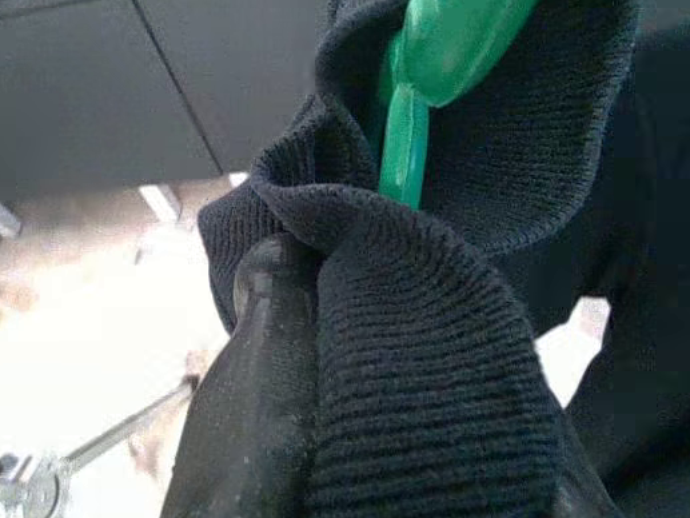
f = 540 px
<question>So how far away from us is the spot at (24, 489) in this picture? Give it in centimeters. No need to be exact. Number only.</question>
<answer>46</answer>
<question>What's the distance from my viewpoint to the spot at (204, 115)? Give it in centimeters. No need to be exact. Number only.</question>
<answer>68</answer>
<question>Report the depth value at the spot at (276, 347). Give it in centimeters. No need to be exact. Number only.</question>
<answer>6</answer>
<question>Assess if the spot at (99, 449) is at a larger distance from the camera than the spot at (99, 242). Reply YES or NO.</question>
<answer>NO</answer>
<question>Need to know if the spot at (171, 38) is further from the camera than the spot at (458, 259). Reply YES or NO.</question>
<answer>YES</answer>
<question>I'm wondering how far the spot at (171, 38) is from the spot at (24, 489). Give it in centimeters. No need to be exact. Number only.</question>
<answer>47</answer>
